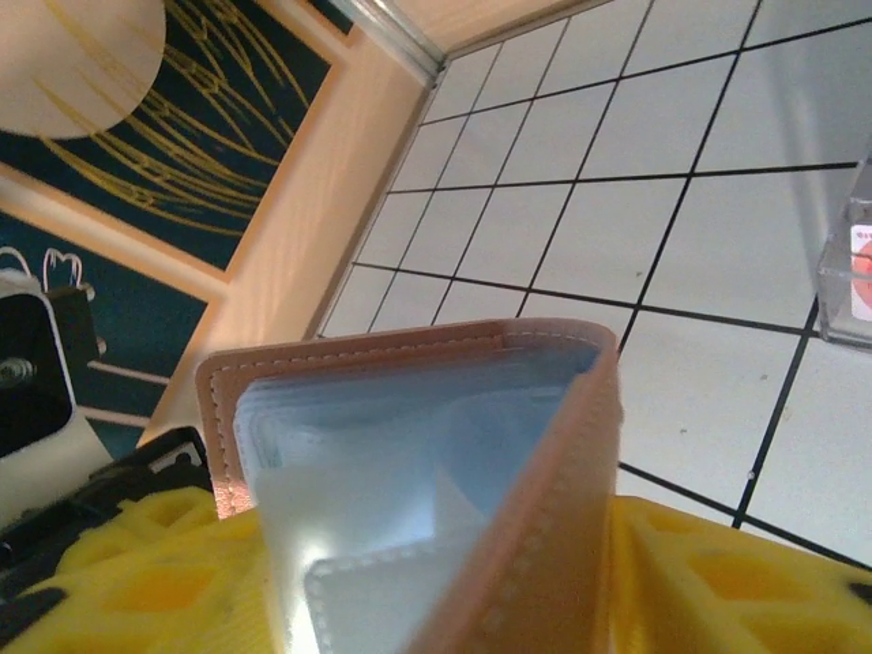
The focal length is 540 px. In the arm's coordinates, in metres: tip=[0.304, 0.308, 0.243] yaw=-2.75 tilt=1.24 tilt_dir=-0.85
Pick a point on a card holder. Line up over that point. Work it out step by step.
Card holder: pixel (379, 446)
Spot straight below the gripper: (825, 649)
Gap right in the picture ≈ -0.012 m
Gap up in the picture ≈ 0.018 m
Picture right, in the arm's axes = (cos(yaw), sin(yaw)) = (cos(-2.75), sin(-2.75)) = (-0.924, -0.382)
Picture up, in the arm's axes = (-sin(yaw), cos(yaw)) = (0.382, -0.924)
Move = gap right * picture right + gap up * picture up = -0.012 * (-0.924, -0.382) + 0.018 * (0.382, -0.924) = (0.018, -0.012) m
Target = tip + move = (0.304, 0.308) + (0.018, -0.012) = (0.322, 0.296) m
Length of the move = sqrt(0.018^2 + (-0.012)^2) = 0.022 m
Lined up to begin with (within 0.02 m)? 0.022 >= 0.02, so no
